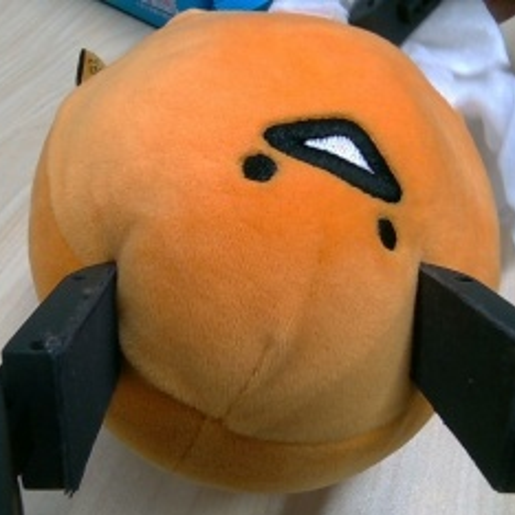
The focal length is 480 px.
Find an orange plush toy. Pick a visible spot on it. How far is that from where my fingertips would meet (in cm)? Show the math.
Where the fingertips would meet: pixel (265, 291), depth ~ 11.2 cm
Orange plush toy: pixel (258, 170), depth ~ 9.9 cm
Ahead = object depth - fingertip depth = 9.9 - 11.2 = -1.3 cm
Right of the fingertips ~ -0.3 cm
Down from the fingertips ~ -2.6 cm
Total distance = sqrt(ahead**2 + right**2 + down**2) = sqrt((-1.3)**2 + (-0.3)**2 + (-2.6)**2) = 2.9 cm
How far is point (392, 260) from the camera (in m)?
0.086
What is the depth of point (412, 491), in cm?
13.8
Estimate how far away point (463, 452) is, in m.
0.145
